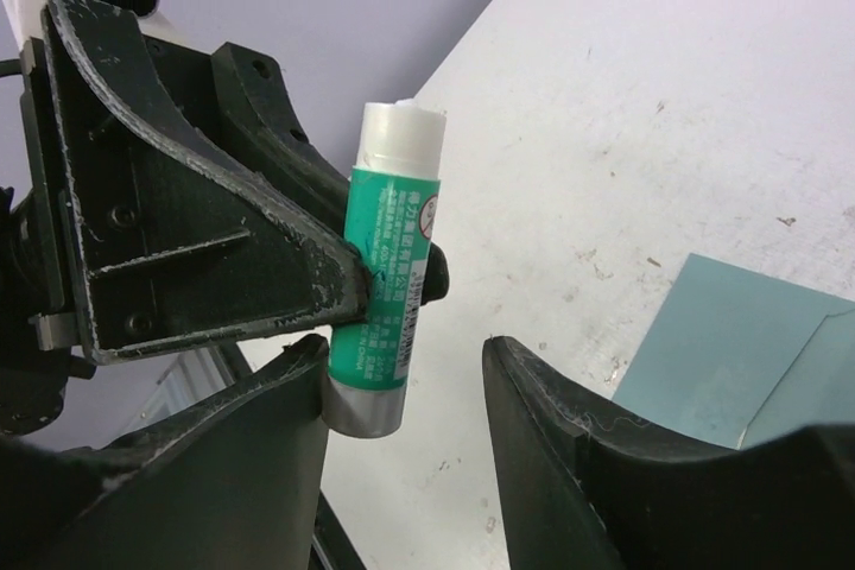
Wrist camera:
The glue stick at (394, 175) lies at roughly 10.5 centimetres from the camera.
